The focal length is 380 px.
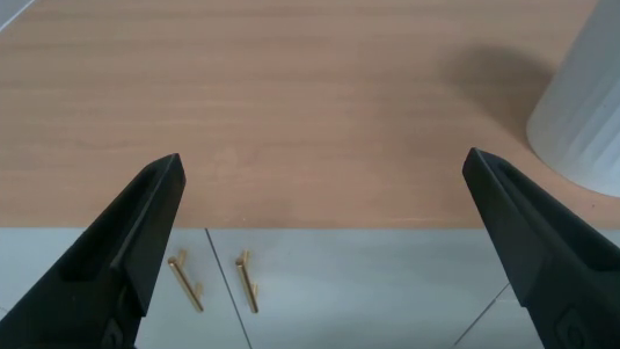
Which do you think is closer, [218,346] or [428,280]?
[428,280]

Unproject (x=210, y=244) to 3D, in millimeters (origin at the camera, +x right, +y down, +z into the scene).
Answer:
(-117, 81, 437)

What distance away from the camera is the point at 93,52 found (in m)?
0.608

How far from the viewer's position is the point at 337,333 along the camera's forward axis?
0.752 metres

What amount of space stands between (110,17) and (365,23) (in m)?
0.476

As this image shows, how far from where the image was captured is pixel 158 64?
0.586 meters

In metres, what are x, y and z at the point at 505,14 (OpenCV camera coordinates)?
(0.373, -0.305, 0.723)

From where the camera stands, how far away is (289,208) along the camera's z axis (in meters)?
0.404

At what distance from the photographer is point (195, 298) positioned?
20.46 inches

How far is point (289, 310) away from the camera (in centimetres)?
63.8

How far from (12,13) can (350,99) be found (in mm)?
685

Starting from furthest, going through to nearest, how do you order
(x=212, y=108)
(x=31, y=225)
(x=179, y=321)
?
(x=179, y=321) → (x=212, y=108) → (x=31, y=225)

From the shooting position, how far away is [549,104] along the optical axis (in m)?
0.441

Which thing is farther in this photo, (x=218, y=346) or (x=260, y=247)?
(x=218, y=346)

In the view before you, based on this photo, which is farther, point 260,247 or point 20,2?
point 20,2

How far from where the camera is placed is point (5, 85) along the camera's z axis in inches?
21.52

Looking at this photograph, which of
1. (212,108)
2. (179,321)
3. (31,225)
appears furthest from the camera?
(179,321)

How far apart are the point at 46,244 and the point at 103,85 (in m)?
0.249

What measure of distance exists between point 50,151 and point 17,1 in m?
0.478

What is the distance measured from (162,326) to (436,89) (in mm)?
658

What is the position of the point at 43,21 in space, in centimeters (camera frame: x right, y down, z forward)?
(-49.8, -28.6, 68.2)

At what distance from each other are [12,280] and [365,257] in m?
0.514

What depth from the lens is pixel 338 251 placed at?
451 millimetres
